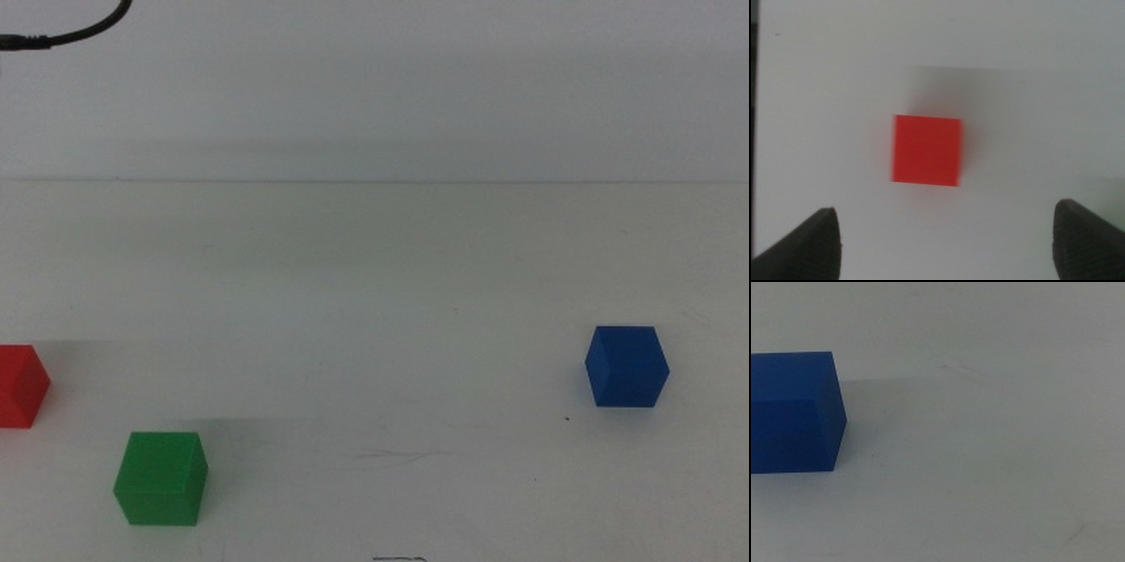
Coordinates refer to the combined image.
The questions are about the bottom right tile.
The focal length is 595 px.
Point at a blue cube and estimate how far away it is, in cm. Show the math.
Location: (785, 411)
Edges: (781, 353), (785, 472)
Size in the image = √((785 - 781)² + (472 - 353)²) = 119 px
Real size ≈ 6.9 cm
Distance from the camera = focal length · real size / size in the image = 595 · 6.9 / 119 = 34.5 cm
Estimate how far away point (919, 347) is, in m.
0.457
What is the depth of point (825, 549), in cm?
30.3
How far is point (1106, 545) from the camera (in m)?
0.297
